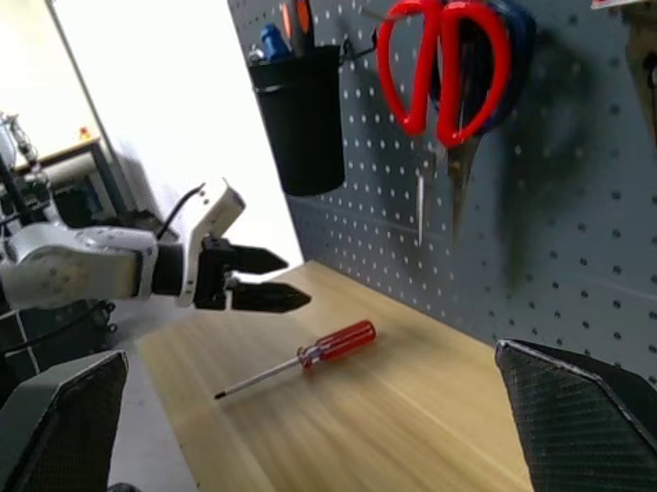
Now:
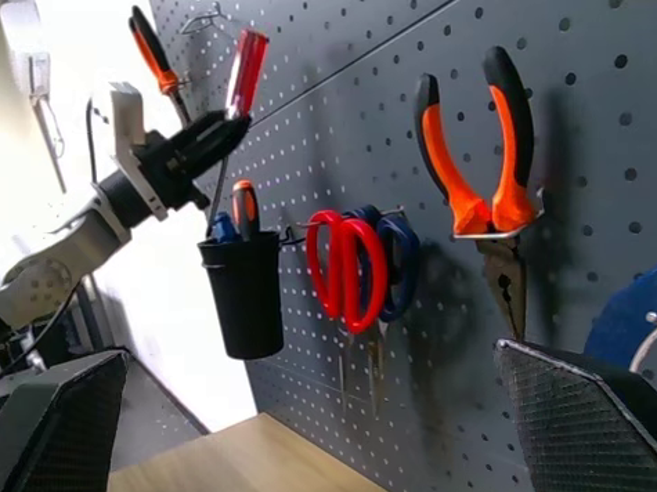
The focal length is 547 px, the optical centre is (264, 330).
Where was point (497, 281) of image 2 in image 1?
[641, 62]
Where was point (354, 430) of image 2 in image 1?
[419, 268]
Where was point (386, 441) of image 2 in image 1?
[457, 277]
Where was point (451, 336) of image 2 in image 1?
[555, 148]
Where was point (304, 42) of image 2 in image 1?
out of view
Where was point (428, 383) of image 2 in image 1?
[517, 207]
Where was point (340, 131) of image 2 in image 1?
out of view
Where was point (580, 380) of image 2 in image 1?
on the gripper
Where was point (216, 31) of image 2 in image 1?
out of view
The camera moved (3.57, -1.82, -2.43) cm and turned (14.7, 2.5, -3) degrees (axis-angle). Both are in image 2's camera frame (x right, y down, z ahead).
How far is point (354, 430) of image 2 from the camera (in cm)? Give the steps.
In image 1: (419, 268)
Lens distortion: small
Without the rotation = (419, 268) rotated by (-14.7, -2.5, 3) degrees = (394, 417)
Disparity in x = 394 - 354 = 40 px
Pixels from centre = 394 - 264 = 130 px
Depth = (focal length · move right - pixels from centre · move ahead) / disparity = (547 · 3.57 - 130 · (-2.43)) / 40 = (1952.79 - (-315.9)) / 40 = 2268.69 / 40 = 56.7 cm
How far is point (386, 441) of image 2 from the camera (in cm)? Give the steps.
In image 1: (457, 277)
Lens distortion: small
Without the rotation = (457, 277) rotated by (-14.7, -2.5, 3) degrees = (431, 428)
Disparity in x = 431 - 386 = 45 px
Pixels from centre = 431 - 264 = 167 px
Depth = (focal length · move right - pixels from centre · move ahead) / disparity = (547 · 3.57 - 167 · (-2.43)) / 45 = (1952.79 - (-405.81)) / 45 = 2358.6 / 45 = 52.4 cm
